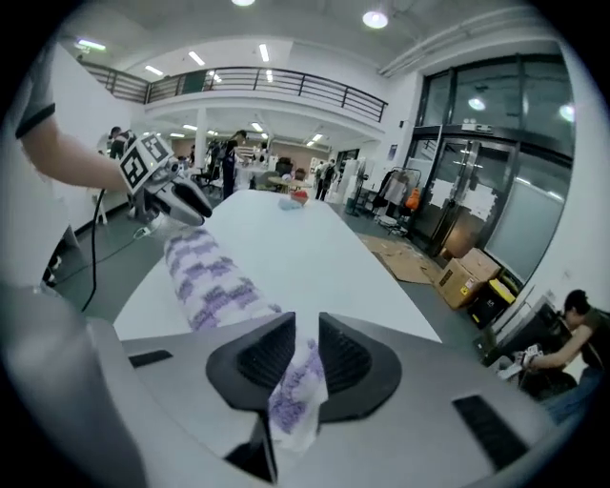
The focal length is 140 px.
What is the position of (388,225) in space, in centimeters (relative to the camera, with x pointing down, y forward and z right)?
(-43.3, 344.7, 211.9)

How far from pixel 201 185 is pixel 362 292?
4.950m

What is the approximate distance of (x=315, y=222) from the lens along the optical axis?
2.045ft

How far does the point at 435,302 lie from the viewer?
1.343 m

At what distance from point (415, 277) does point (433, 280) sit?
399 mm

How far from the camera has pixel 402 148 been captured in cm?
289.4

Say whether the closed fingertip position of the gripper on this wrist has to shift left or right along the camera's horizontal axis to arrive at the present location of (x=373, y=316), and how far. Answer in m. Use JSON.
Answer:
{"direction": "right", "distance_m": 0.136}

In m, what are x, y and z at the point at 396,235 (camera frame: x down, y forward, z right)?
(-0.153, 3.242, 2.208)

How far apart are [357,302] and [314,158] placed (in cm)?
634.3

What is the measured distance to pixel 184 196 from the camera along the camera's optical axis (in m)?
0.246

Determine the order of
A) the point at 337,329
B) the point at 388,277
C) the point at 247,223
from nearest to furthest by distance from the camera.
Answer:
1. the point at 337,329
2. the point at 388,277
3. the point at 247,223

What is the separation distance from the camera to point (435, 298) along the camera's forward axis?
1.402 m

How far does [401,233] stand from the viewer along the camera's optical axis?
327.8 centimetres

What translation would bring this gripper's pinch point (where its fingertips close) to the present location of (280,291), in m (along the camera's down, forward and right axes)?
(0.039, 0.153, -0.042)

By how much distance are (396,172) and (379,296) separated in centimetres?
382.1

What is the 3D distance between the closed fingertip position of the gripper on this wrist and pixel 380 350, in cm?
6.7

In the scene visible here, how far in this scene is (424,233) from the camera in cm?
275.4

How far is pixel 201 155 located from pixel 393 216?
19.545 feet

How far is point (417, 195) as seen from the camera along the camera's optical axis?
268.1cm

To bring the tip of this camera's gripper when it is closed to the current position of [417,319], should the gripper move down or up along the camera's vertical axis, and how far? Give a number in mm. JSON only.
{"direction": "down", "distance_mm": 123}

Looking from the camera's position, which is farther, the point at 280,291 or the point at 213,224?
the point at 213,224

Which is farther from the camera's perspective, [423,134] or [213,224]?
[423,134]

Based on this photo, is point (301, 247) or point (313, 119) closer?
point (301, 247)

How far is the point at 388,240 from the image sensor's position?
111.55 inches

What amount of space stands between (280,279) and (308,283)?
2.28 inches

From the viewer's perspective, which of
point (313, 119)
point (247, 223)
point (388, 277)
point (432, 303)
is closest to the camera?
point (388, 277)

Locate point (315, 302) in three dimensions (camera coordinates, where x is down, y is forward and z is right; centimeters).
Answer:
(11.2, 25.5, 1.7)
